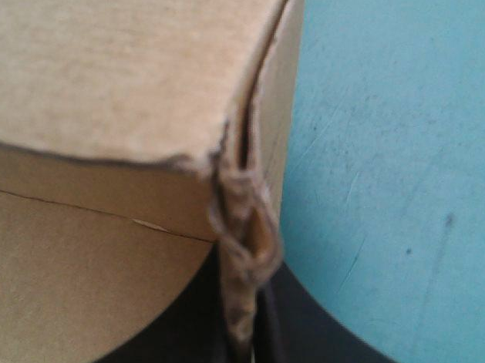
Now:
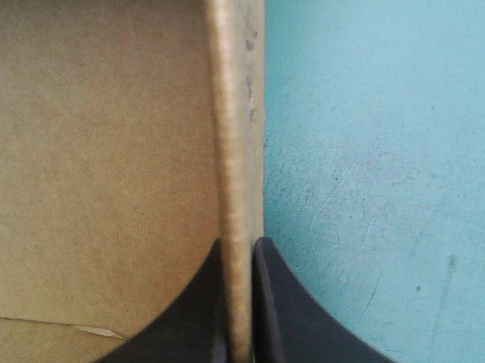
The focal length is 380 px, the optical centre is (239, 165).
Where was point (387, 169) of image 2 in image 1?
[376, 115]
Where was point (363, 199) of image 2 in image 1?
[347, 152]
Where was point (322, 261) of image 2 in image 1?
[299, 224]
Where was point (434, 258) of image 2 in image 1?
[428, 217]
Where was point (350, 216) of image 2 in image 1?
[332, 172]
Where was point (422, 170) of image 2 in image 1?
[417, 115]
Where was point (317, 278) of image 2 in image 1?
[293, 243]
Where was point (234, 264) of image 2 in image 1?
moved
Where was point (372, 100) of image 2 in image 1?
[361, 32]
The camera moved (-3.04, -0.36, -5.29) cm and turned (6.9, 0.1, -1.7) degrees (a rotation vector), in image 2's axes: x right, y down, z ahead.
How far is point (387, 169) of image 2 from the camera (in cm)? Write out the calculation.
Match in image 1: (376, 115)
Lens distortion: small
Corrected for the turn = (376, 115) rotated by (-6.9, -0.1, 1.7) degrees = (375, 165)
Disparity in x = 375 - 387 = -12 px
Pixels from centre = 375 - 239 = 136 px
Depth = (focal length * move right - pixels from centre * move ahead) / disparity = (380 * (-3.04) - 136 * (-5.29)) / (-12) = (-1155.2 - (-719.44)) / (-12) = -435.76 / (-12) = 36.3 cm
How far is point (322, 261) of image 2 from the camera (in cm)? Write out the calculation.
Match in image 1: (299, 224)
Lens distortion: small
Corrected for the turn = (299, 224) rotated by (-6.9, -0.1, 1.7) degrees = (297, 274)
Disparity in x = 297 - 322 = -25 px
Pixels from centre = 297 - 239 = 58 px
Depth = (focal length * move right - pixels from centre * move ahead) / disparity = (380 * (-3.04) - 58 * (-5.29)) / (-25) = (-1155.2 - (-306.82)) / (-25) = -848.38 / (-25) = 33.9 cm
